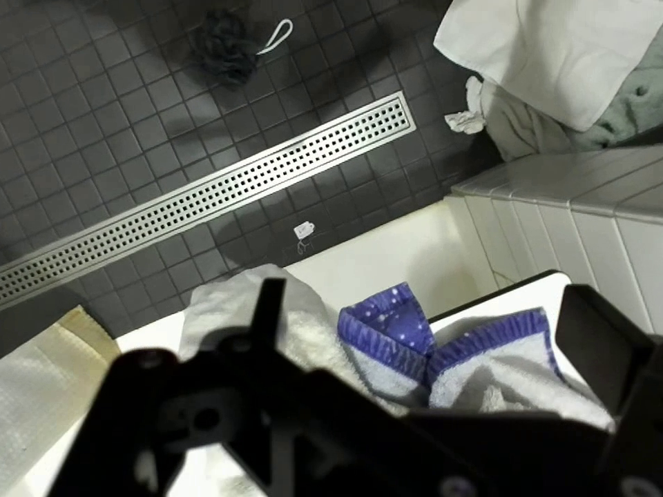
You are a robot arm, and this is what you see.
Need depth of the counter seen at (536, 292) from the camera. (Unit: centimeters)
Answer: About 43.0 cm
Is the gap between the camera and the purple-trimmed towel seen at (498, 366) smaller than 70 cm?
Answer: Yes
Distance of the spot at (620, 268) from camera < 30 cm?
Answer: No
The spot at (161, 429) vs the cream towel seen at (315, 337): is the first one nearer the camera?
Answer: Yes
